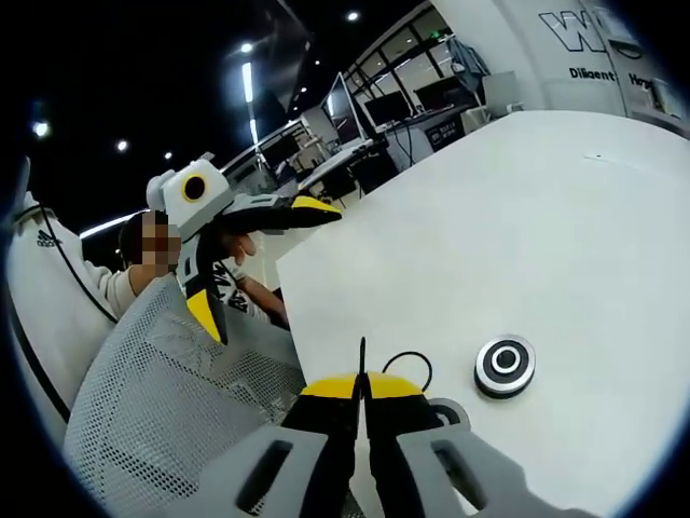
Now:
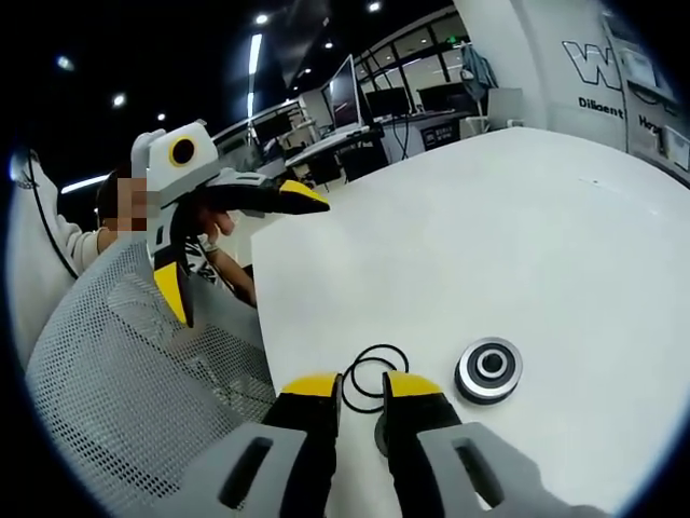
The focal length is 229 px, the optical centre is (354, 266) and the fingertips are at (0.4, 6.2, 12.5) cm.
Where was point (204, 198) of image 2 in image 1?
[223, 224]
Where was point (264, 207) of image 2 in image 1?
[281, 225]
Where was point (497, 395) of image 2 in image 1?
[512, 389]
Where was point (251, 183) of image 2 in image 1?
[265, 205]
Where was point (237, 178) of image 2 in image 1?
[251, 202]
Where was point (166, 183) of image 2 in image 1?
[185, 220]
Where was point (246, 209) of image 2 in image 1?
[265, 229]
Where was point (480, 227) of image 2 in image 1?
[488, 225]
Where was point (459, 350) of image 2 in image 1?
[475, 349]
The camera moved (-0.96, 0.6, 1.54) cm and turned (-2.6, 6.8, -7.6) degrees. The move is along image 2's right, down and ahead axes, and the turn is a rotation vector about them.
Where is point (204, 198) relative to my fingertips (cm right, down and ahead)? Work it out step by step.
Same point in image 1: (223, 224)
Lens distortion: too large to triangulate
Estimated depth ~ 18.2 cm
Right of the camera ~ -14.7 cm
Down from the camera ~ -6.7 cm
From the fingertips = (right, down, depth) - fingertips = (-14.7, -6.7, 18.2) - (0.4, 6.2, 12.5) = (-15.1, -12.9, 5.7) cm
Would closing now pinch that exact spot? no
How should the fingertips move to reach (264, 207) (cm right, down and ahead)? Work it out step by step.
Same point in image 1: (281, 225)
Lens distortion: small
Corrected for the turn = (281, 225) rotated by (2.6, -6.8, 7.6) degrees = (256, 200)
Disparity in x = 256 - 264 = -8 px, too small to triangulate
Estimated depth ~ 19.3 cm
Right of the camera ~ -8.2 cm
Down from the camera ~ -5.3 cm
From the fingertips = (right, down, depth) - fingertips = (-8.2, -5.3, 19.3) - (0.4, 6.2, 12.5) = (-8.6, -11.5, 6.8) cm
Would closing now pinch that exact spot? no
